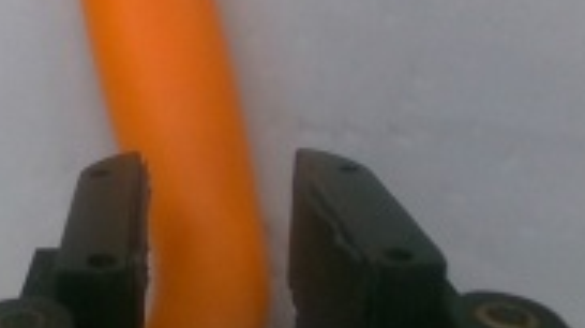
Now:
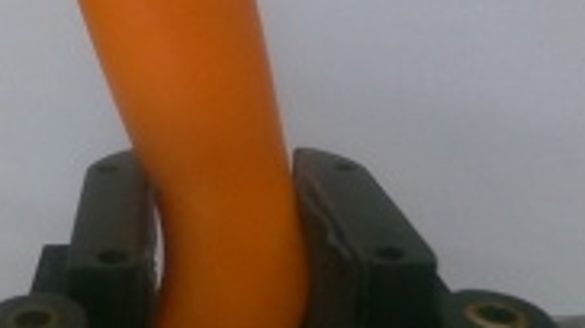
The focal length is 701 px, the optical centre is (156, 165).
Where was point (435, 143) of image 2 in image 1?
out of view
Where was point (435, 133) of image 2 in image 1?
out of view
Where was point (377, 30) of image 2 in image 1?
out of view
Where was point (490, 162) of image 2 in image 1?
out of view
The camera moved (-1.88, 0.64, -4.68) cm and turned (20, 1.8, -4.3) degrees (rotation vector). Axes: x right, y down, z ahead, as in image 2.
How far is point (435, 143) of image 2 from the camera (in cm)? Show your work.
Same point in image 1: out of view, so can't triangulate
Estimated depth ~ 20.4 cm
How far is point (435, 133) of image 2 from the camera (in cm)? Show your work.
Same point in image 1: out of view, so can't triangulate
Estimated depth ~ 20.6 cm
